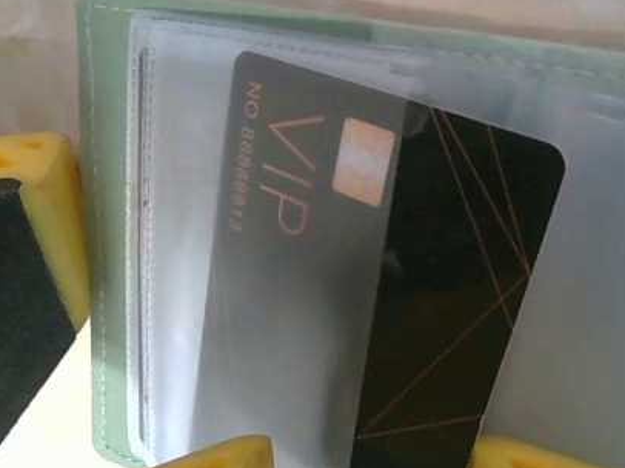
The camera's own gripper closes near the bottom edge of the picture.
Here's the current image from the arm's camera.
Q: To get the tool pointing straight at the holder located at column 105, row 168, which way do I go and by how much? Roughly is fine.
A: left 0.05 m, up 0.03 m
Q: what in-plane offset gets the end effector aligned with the black VIP card located at column 396, row 324 in the wrist cam view
Roughly is fine.
A: right 0.00 m, up 0.02 m
Q: How far forward, along the gripper's axis, is the black VIP card located at column 396, row 324 from the tips of the jaws? Roughly is fine.
A: 0.01 m
Q: How far is the holder located at column 105, row 168 in front of your fingers, counting only the direction they point? Roughly is fine.
A: 0.05 m
